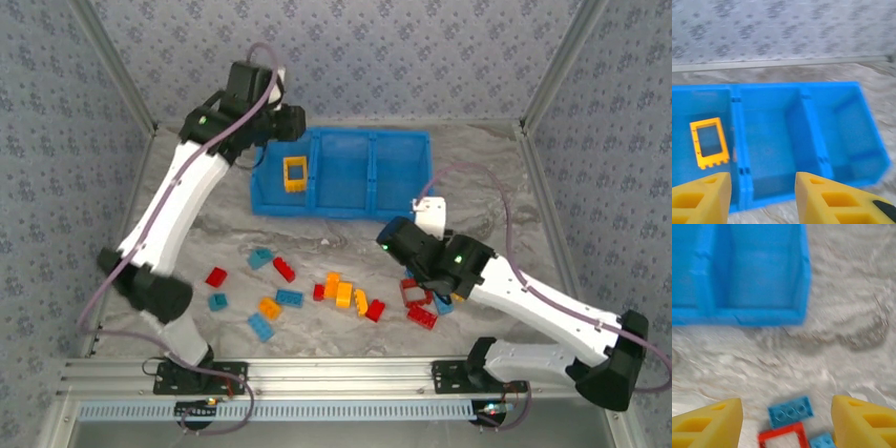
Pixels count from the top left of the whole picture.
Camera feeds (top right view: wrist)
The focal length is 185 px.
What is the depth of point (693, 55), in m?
0.49
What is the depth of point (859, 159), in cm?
44.5
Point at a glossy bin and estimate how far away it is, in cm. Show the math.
Pixel: (772, 88)
Endpoints: (765, 83), (767, 205)
Apparent size = √((767 - 765)² + (205 - 83)²) = 122 px
Physical size ≈ 24.0 cm
Distance from the camera = focal length · physical size / apparent size = 185 · 24.0 / 122 = 36.4 cm
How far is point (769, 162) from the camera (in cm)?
43.4
